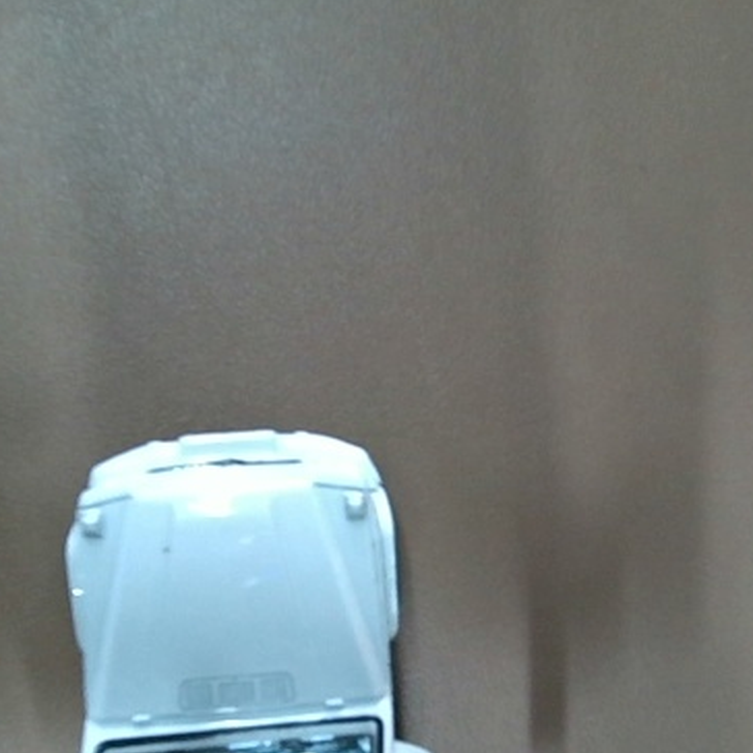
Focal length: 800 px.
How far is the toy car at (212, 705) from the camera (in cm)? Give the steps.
Real span ~ 5.0 cm
Opposite edges: (87, 703), (394, 710)
Span in pixels = sqrt((394 - 87)**2 + (710 - 703)**2) = 307 px
Distance from the camera = focal length * real span / span in pixels = 800 * 5.0 / 307 = 13.0 cm
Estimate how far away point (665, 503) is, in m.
0.159
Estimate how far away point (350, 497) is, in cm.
13.2
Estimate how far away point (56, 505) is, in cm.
14.6
